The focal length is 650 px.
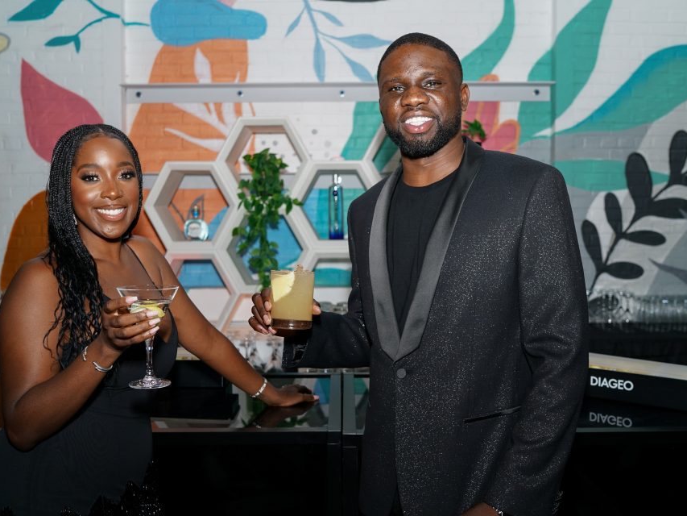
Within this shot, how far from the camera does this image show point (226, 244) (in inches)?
170

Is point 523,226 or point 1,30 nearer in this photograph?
point 523,226

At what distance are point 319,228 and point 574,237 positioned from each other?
3.45m

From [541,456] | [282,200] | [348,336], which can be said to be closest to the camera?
[541,456]

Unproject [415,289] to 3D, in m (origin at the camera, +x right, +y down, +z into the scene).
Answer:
(0.16, 0.07, 1.43)

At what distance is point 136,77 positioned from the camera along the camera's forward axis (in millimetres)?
4747

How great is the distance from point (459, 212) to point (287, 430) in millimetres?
723

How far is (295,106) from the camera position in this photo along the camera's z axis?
471 centimetres

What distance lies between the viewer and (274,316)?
158 centimetres

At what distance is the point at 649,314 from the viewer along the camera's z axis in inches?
162

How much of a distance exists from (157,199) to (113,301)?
317cm

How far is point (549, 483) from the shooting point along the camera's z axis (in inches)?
51.2

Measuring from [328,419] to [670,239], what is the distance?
12.3ft

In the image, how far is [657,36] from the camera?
4560 mm

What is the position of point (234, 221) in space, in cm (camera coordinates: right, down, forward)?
(-72, -24, 431)

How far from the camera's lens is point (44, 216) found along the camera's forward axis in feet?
15.3

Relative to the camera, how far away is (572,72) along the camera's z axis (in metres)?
4.59

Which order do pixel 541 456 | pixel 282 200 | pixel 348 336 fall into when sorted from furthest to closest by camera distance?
1. pixel 282 200
2. pixel 348 336
3. pixel 541 456

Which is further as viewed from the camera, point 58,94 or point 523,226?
point 58,94

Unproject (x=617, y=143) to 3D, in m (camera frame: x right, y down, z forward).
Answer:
(1.94, -0.81, 4.60)

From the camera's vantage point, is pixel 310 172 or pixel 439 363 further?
pixel 310 172

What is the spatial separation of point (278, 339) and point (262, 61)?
2.14m

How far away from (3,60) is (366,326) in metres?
4.26
